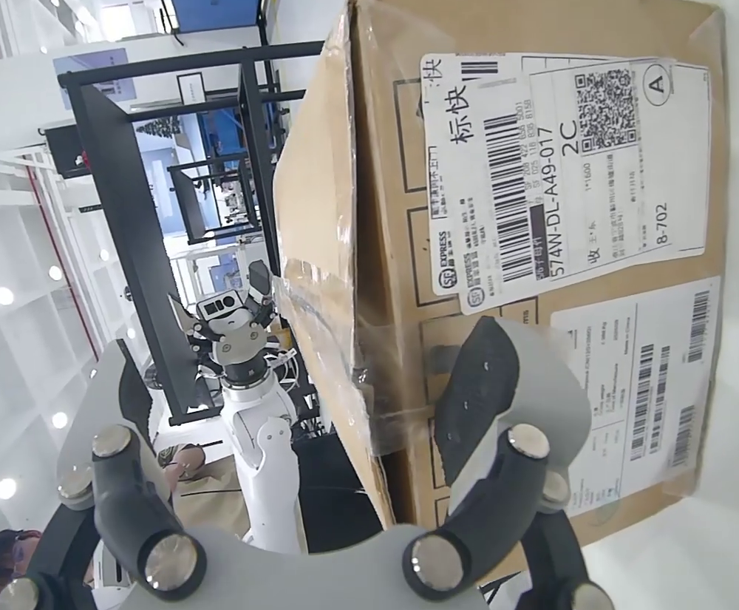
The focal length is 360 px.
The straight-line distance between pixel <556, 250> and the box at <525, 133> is 4cm.
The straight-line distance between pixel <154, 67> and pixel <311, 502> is 99cm.
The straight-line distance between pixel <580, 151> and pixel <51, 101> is 459cm.
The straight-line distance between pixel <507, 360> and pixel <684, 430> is 15cm.
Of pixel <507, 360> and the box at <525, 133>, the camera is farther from the box at <525, 133>.
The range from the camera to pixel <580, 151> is 12cm.
